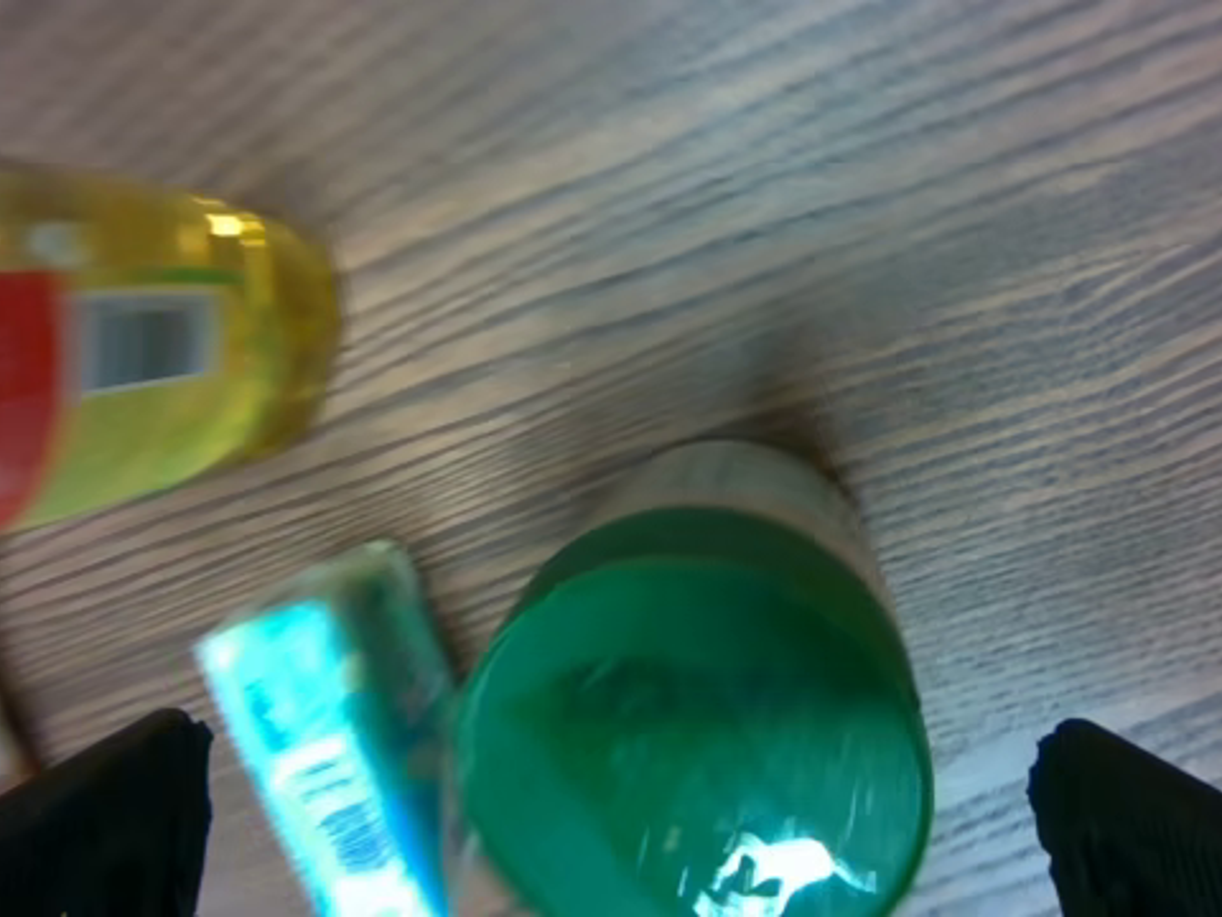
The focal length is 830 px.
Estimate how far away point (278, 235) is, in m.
0.181
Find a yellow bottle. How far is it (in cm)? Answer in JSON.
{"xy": [87, 317], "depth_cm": 12.7}
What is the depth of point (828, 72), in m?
0.168
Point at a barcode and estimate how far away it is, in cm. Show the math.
Pixel: (146, 329)
Edge pixels: (145, 291), (150, 382)
Span in the image = √((150 − 145)² + (382 − 291)²) = 91 px
Physical span ≈ 1.5 cm
Depth = focal length × physical span / span in the image = 830 × 1.5 / 91 = 13.7 cm
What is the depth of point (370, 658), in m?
0.169
